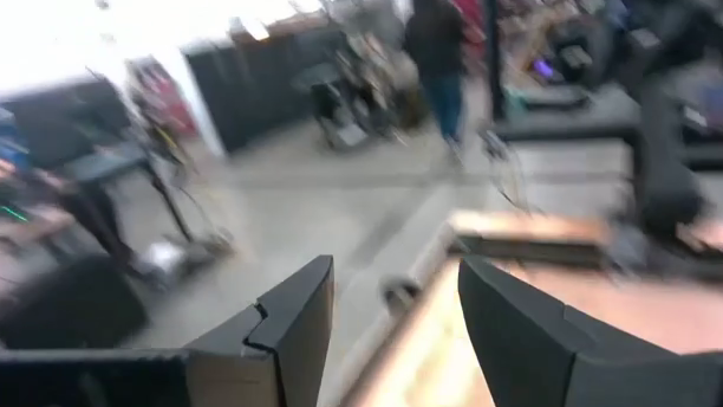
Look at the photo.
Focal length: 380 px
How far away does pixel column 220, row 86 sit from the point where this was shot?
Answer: 525.1 centimeters
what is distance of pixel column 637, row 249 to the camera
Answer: 60.2 centimeters
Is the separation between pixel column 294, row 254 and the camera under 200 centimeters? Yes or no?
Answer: No
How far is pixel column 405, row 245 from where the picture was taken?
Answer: 264.4 centimeters
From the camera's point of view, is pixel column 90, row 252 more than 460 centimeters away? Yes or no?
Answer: No
